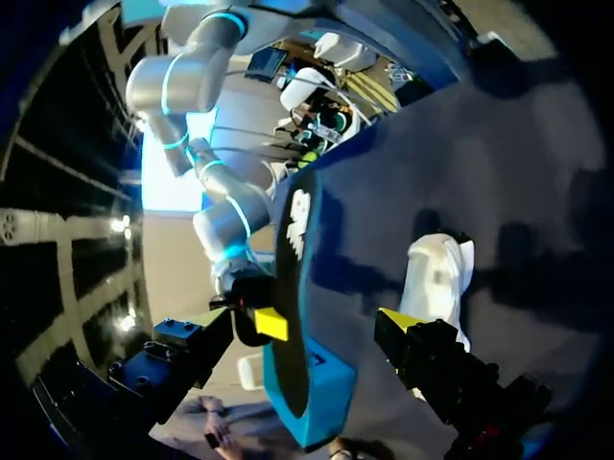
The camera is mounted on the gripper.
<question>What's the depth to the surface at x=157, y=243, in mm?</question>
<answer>1833</answer>
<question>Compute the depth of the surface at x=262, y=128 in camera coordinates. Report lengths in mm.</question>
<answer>2053</answer>
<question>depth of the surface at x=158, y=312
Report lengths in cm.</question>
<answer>190.2</answer>
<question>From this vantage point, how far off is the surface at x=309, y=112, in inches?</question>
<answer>42.8</answer>
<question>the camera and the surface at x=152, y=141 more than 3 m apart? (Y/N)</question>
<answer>N</answer>
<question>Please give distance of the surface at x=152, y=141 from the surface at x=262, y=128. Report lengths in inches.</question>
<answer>48.9</answer>
